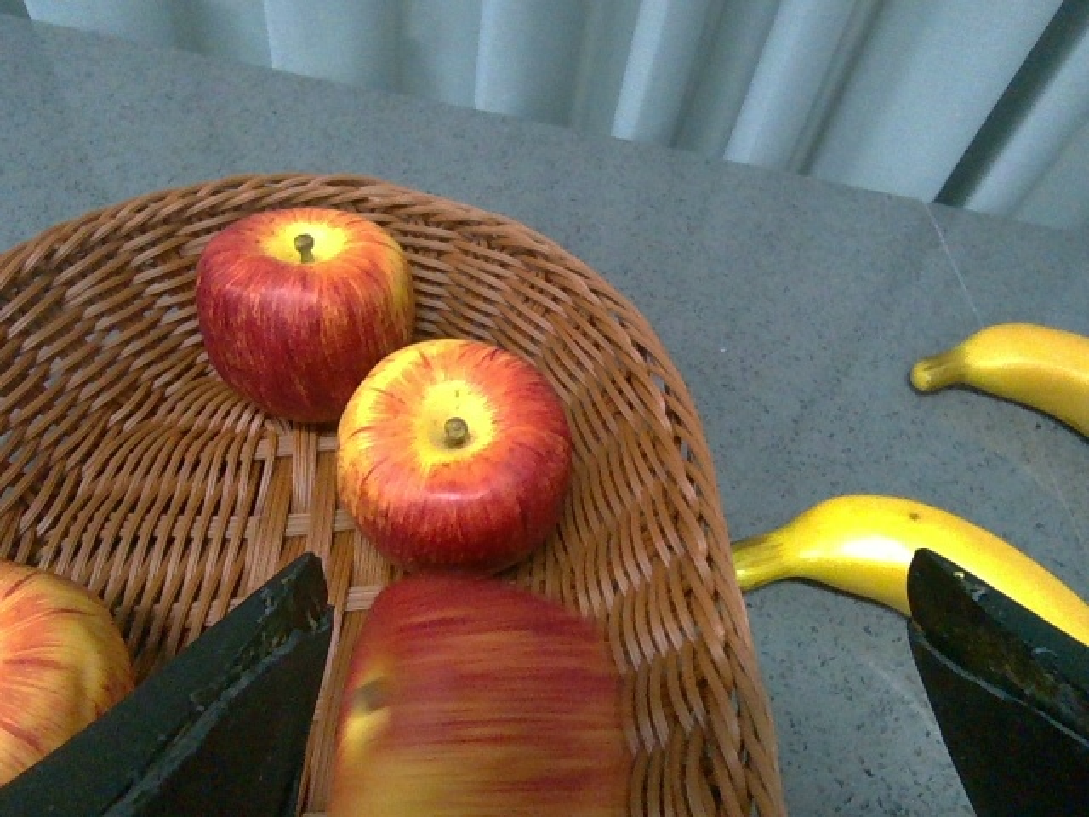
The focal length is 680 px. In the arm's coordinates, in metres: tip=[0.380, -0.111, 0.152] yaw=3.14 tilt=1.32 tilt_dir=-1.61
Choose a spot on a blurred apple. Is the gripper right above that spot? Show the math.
Blurred apple: at (478, 705)
Spot straight below the gripper: (494, 810)
Offset right in the image ~ -0.011 m
Offset up in the image ~ 0.004 m
Image right, in the arm's axes = (cos(yaw), sin(yaw)) = (cos(3.14), sin(3.14)) = (-1.000, 0.002)
Image up, in the arm's axes = (-sin(yaw), cos(yaw)) = (-0.002, -1.000)
Move = offset right * image right + offset up * image up = -0.011 * (-1.000, 0.002) + 0.004 * (-0.002, -1.000) = (0.011, -0.004) m
New position = tip + move = (0.380, -0.111) + (0.011, -0.004) = (0.391, -0.115) m
Length of the move = sqrt(0.011**2 + (-0.004)**2) = 0.012 m
Lined up (within 0.02 m)? 0.012 < 0.02, so yes
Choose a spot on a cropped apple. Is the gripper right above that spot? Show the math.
Cropped apple: at (51, 666)
Spot straight below the gripper: (494, 810)
Offset right in the image ~ -0.098 m
Offset up in the image ~ 0.003 m
Image right, in the arm's axes = (cos(yaw), sin(yaw)) = (cos(3.14), sin(3.14)) = (-1.000, 0.002)
Image up, in the arm's axes = (-sin(yaw), cos(yaw)) = (-0.002, -1.000)
Move = offset right * image right + offset up * image up = -0.098 * (-1.000, 0.002) + 0.003 * (-0.002, -1.000) = (0.098, -0.003) m
New position = tip + move = (0.380, -0.111) + (0.098, -0.003) = (0.478, -0.114) m
Length of the move = sqrt(0.098**2 + (-0.003)**2) = 0.098 m
Lined up (within 0.02 m)? 0.098 >= 0.02, so no
